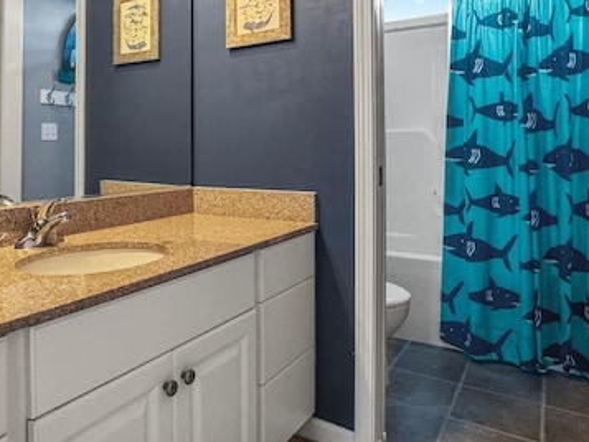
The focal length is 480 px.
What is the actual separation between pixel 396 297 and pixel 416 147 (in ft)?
3.18

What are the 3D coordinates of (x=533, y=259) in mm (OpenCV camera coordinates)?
(1108, 165, 2517)

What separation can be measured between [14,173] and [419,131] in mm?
2186

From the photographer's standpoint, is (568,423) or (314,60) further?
(568,423)

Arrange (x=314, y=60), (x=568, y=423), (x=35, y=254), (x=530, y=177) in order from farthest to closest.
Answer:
(x=530, y=177)
(x=568, y=423)
(x=314, y=60)
(x=35, y=254)

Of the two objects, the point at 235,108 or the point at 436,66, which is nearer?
the point at 235,108

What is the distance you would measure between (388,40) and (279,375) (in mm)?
2074

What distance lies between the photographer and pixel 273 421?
1534 millimetres

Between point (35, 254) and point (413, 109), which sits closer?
point (35, 254)

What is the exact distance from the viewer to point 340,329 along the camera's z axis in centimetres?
174

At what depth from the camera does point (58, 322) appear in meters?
0.81

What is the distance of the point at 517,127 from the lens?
8.23ft

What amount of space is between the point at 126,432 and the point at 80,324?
27 cm

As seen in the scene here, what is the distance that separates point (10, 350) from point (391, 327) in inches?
67.2

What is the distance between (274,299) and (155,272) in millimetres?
550

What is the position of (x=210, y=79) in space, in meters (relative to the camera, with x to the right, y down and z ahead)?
(-0.34, -0.56, 1.84)

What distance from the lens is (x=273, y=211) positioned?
1770mm

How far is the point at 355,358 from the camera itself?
173 cm

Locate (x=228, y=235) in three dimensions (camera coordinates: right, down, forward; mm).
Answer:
(-207, 38, 1460)

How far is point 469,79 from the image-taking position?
258 cm

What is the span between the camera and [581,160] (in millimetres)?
2398

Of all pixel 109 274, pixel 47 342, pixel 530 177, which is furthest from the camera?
pixel 530 177

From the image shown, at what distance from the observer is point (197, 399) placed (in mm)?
1182
